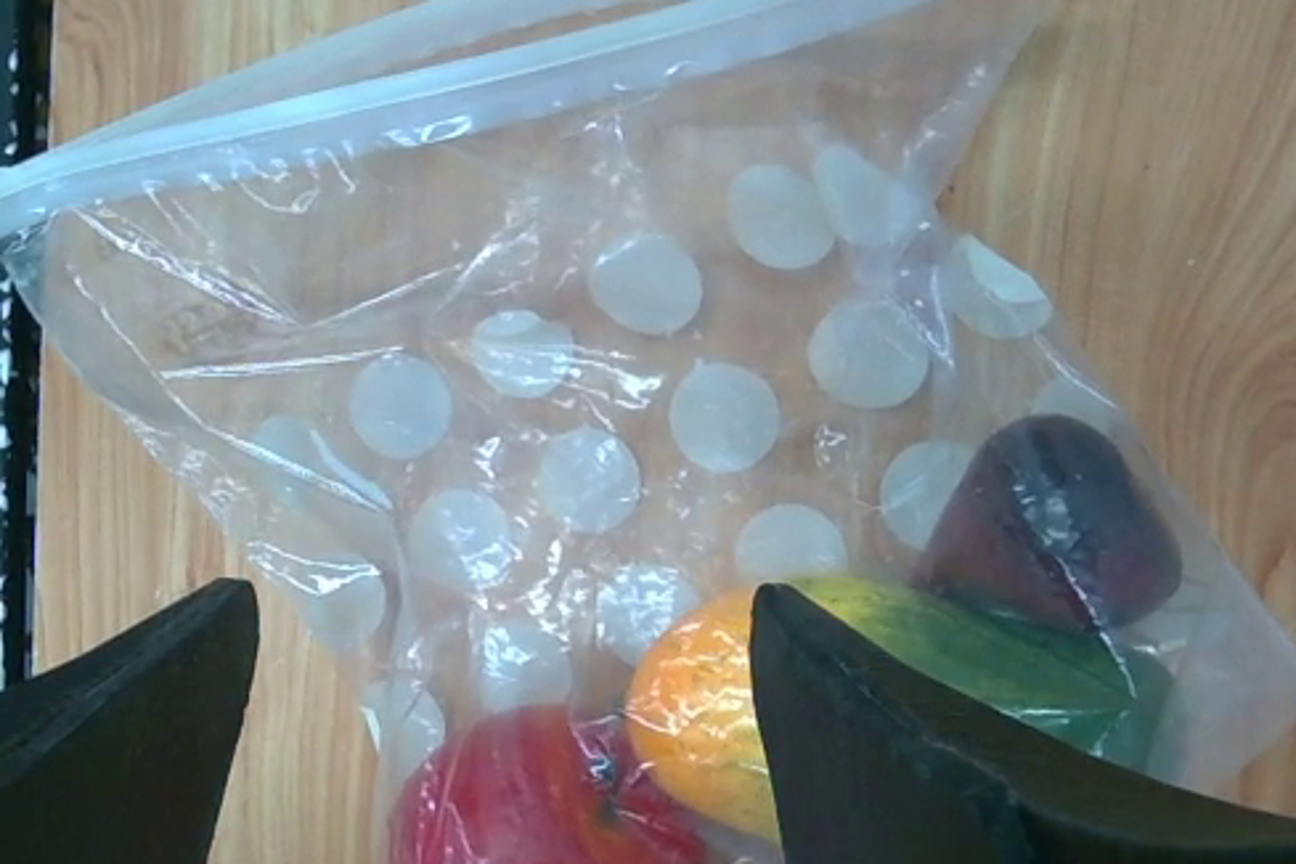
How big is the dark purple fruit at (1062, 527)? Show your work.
Actual span ≈ 4.4 cm
Opposite edges: (1035, 618), (1092, 428)
Apparent span = √((1092 - 1035)² + (618 - 428)²) = 198 px
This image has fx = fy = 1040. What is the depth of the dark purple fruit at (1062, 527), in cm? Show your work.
Distance from the camera = focal length × actual span / apparent span = 1040 × 4.4 / 198 = 23.1 cm
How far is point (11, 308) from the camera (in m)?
0.34
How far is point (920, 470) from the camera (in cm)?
26.6
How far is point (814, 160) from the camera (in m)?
0.27
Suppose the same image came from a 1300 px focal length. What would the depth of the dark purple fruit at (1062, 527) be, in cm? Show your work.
Distance from the camera = focal length × actual span / apparent span = 1300 × 4.4 / 198 = 28.9 cm
